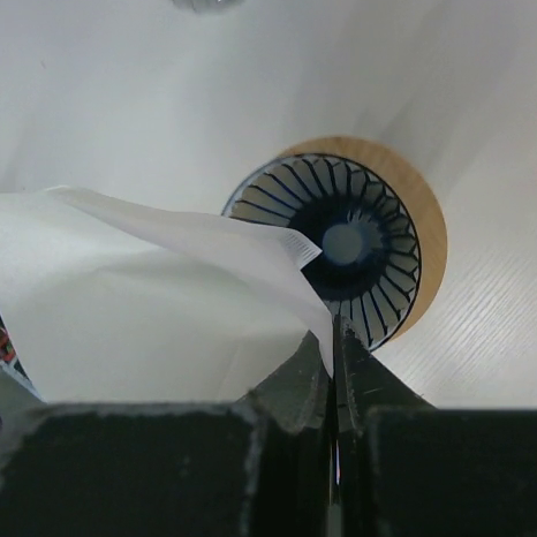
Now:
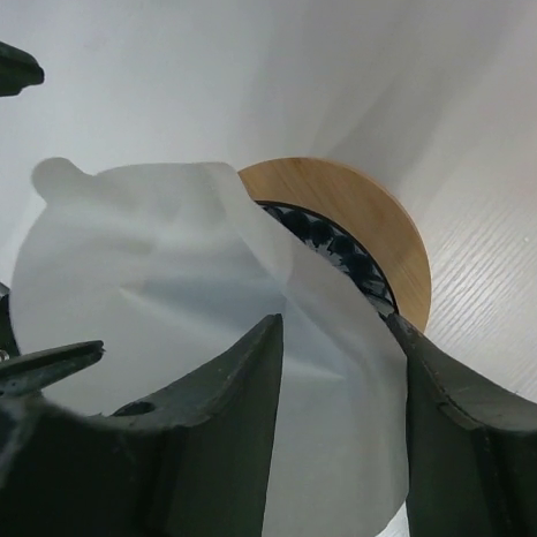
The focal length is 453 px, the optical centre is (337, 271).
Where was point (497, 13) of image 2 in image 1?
[507, 33]
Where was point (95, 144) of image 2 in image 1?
[155, 147]
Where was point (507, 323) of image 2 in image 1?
[520, 309]
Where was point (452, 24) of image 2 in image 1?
[468, 43]
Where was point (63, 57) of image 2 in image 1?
[135, 73]
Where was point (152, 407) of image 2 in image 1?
on the gripper
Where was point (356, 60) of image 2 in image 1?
[385, 74]
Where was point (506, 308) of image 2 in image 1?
[519, 295]
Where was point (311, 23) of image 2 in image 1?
[347, 43]
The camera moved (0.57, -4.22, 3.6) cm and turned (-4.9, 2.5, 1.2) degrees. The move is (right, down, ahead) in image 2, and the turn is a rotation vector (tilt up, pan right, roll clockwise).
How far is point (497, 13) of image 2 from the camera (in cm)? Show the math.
In image 1: (507, 33)
Lens distortion: small
Without the rotation = (507, 33) rotated by (4.9, -2.5, -1.2) degrees = (487, -18)
Shift in y = -18 - 13 = -31 px
Pixels from centre = -18 - 271 = -289 px
Depth = (focal length · move down - pixels from centre · move ahead) / shift = (453 · (-4.22) - (-289) · 3.6) / (-31) = (-1911.66 - (-1040.4)) / (-31) = -871.26 / (-31) = 28.1 cm
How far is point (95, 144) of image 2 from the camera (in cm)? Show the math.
In image 1: (155, 147)
Lens distortion: small
Without the rotation = (155, 147) rotated by (4.9, -2.5, -1.2) degrees = (123, 106)
Shift in y = 106 - 144 = -38 px
Pixels from centre = 106 - 271 = -165 px
Depth = (focal length · move down - pixels from centre · move ahead) / shift = (453 · (-4.22) - (-165) · 3.6) / (-38) = (-1911.66 - (-594)) / (-38) = -1317.66 / (-38) = 34.7 cm
